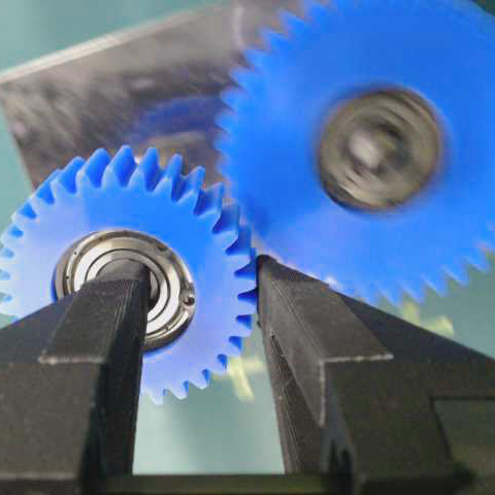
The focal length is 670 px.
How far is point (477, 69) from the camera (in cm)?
16.4
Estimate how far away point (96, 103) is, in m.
0.22
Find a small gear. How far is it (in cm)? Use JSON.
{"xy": [121, 205], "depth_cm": 16.3}
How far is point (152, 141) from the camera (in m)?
0.22
